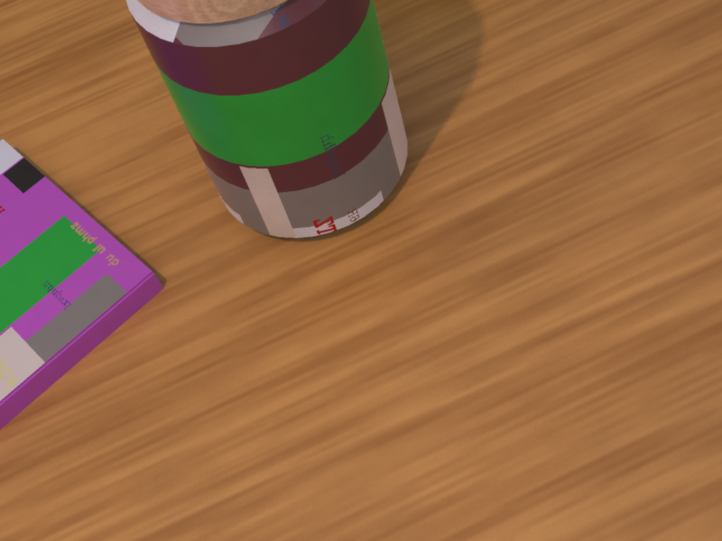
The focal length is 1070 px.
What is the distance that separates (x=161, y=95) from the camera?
0.496m

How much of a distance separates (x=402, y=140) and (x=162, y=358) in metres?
0.128

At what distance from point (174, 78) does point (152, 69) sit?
14.8 centimetres

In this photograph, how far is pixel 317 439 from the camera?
14.93 inches

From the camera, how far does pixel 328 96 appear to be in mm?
370

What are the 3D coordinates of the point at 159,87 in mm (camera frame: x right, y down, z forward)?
(-94, -85, 499)

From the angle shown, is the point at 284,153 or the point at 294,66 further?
the point at 284,153

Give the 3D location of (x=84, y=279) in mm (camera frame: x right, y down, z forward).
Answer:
(-111, 4, 427)

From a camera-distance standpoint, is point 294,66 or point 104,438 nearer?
point 294,66

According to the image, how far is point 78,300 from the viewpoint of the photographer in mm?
421

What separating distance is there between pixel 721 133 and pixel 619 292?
84 mm

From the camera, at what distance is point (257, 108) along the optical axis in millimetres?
364

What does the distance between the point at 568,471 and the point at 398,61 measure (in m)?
0.209

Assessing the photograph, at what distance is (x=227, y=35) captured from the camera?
13.37 inches

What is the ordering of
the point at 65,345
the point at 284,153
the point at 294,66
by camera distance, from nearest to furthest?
the point at 294,66 < the point at 284,153 < the point at 65,345

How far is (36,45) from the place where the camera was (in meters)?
0.535

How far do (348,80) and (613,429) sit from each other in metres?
0.150

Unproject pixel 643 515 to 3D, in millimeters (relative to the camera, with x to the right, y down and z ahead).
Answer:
(90, 78, 341)

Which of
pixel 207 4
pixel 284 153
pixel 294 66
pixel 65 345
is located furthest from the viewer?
pixel 65 345

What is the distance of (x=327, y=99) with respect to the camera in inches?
14.57

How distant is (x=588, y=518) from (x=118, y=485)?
0.543ft

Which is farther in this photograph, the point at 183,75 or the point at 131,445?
the point at 131,445

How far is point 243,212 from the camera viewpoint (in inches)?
16.68
